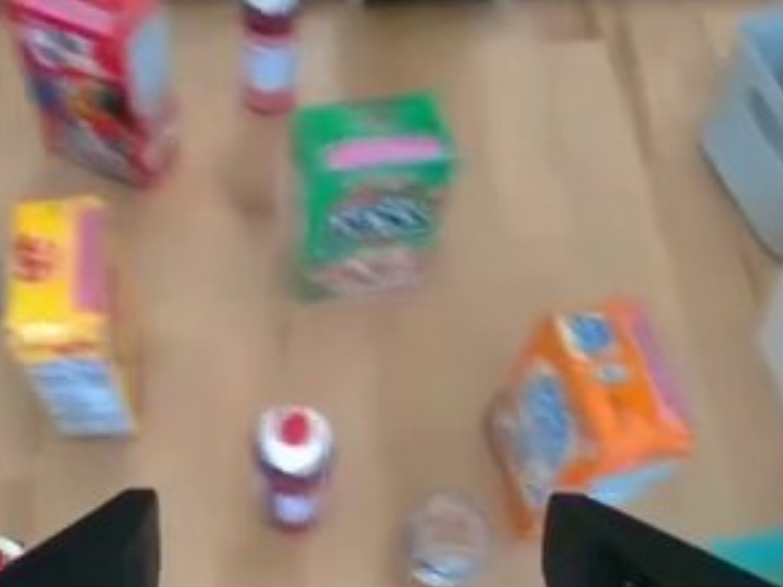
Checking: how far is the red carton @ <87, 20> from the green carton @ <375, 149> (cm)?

16.6 centimetres

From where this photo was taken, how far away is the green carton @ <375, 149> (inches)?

16.1 inches

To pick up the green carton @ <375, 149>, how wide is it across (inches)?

2.8 inches

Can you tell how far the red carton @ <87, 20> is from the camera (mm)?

445 millimetres

